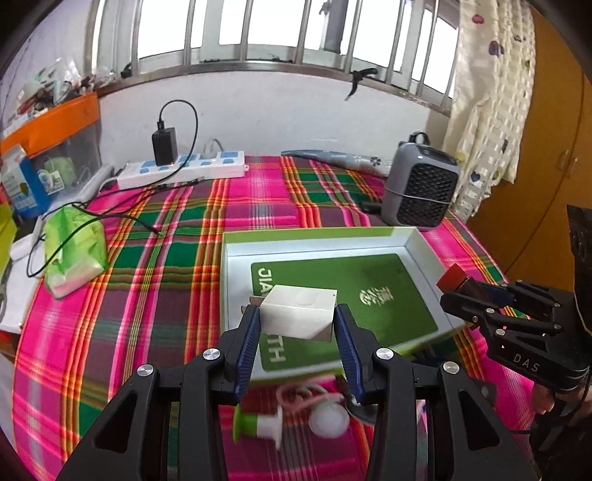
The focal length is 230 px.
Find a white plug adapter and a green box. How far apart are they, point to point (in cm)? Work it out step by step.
White plug adapter: at (300, 313), depth: about 11.3 cm
Green box: at (318, 235), depth: about 24.7 cm
Offset in the image plane: about 5.4 cm
Depth offset = 24.7 - 11.3 = 13.4 cm
Distance = sqrt(offset in the image plane^2 + depth offset^2) = sqrt(5.4^2 + 13.4^2) = 14.4 cm
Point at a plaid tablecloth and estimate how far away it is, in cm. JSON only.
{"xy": [148, 296], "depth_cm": 19.4}
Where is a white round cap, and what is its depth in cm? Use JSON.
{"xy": [329, 420], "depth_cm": 12.4}
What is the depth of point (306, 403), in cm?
13.4
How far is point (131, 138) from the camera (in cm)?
42.1
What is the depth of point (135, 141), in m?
0.432
